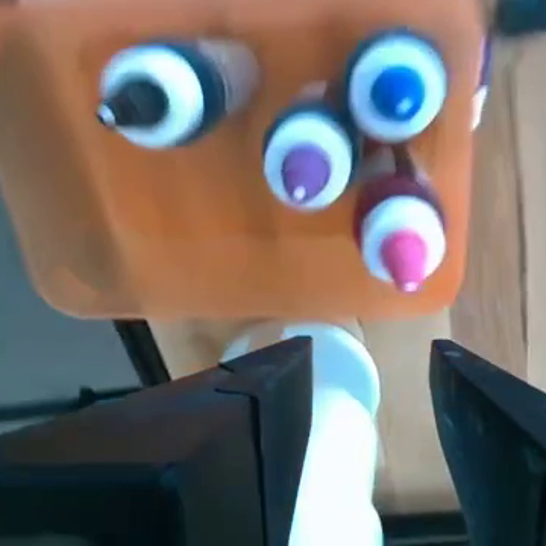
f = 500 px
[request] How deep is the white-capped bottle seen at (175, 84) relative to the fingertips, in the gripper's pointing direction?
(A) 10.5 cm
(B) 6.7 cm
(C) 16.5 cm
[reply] B
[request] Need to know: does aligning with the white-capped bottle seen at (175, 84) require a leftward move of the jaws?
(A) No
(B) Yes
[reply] B
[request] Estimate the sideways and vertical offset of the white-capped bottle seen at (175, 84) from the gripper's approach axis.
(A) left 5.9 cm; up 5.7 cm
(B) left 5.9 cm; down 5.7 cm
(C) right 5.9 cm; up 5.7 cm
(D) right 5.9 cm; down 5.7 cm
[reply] A
